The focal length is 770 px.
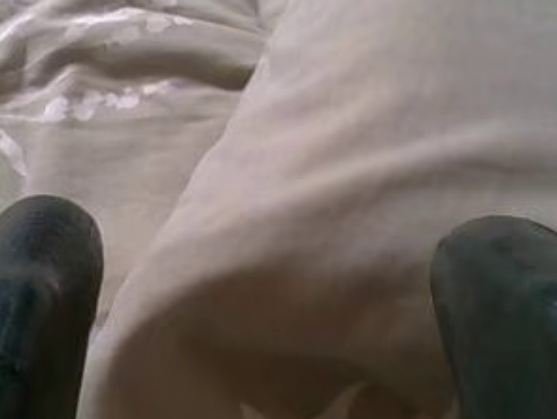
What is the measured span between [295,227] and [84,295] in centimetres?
12.6

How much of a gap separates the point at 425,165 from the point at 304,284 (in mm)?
47

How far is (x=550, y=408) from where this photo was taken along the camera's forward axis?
7.3 cm

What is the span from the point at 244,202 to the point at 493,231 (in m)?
0.123

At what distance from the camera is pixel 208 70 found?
0.362 m

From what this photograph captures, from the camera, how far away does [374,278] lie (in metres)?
0.212

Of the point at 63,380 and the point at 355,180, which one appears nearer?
the point at 63,380

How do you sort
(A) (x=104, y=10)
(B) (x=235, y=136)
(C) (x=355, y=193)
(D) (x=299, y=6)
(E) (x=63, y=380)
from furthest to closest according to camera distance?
(A) (x=104, y=10), (D) (x=299, y=6), (B) (x=235, y=136), (C) (x=355, y=193), (E) (x=63, y=380)

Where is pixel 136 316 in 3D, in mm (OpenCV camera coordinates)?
(-42, 31, 222)

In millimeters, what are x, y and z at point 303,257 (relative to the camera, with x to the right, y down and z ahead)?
(6, 13, 213)

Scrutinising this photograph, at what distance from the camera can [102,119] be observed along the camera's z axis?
0.342 m

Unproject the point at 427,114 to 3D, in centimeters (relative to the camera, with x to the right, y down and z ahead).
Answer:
(4.2, -2.7, 22.3)

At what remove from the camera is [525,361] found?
77 mm

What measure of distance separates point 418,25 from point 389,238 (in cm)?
8.0

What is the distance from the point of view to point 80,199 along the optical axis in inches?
12.55

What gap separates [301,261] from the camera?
0.213 meters

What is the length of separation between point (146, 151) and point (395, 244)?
0.159 m

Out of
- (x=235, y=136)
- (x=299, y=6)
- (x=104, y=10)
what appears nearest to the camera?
(x=235, y=136)

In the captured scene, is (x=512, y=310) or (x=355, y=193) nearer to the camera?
(x=512, y=310)

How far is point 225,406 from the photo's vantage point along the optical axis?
0.765ft

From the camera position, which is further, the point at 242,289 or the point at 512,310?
the point at 242,289

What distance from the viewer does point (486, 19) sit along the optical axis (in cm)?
24.9

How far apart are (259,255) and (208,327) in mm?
29
